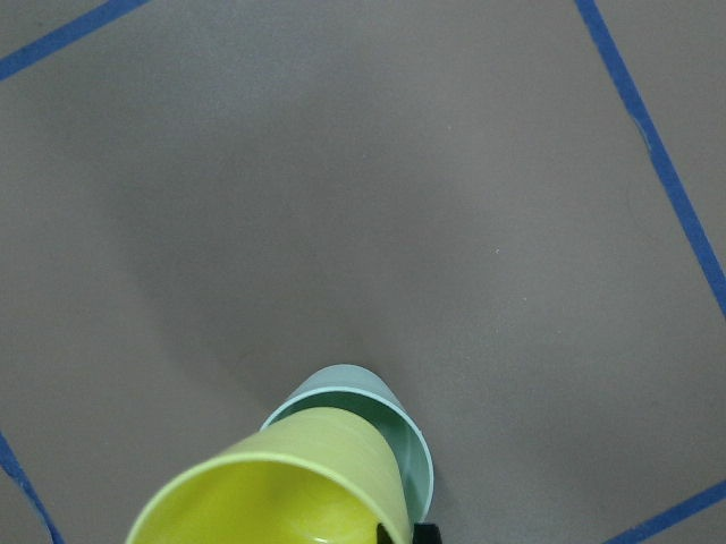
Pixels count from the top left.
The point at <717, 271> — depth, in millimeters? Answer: Measured from the camera, the point at <717, 271> is 295 mm away.
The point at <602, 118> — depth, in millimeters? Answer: Measured from the camera, the point at <602, 118> is 291 mm away.
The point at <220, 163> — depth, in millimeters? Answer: Measured from the camera, the point at <220, 163> is 289 mm away.
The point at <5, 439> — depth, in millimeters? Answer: Measured from the camera, the point at <5, 439> is 295 mm away.
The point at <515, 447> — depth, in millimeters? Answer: Measured from the camera, the point at <515, 447> is 300 mm away.
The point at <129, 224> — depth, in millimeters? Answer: Measured from the camera, the point at <129, 224> is 290 mm away.
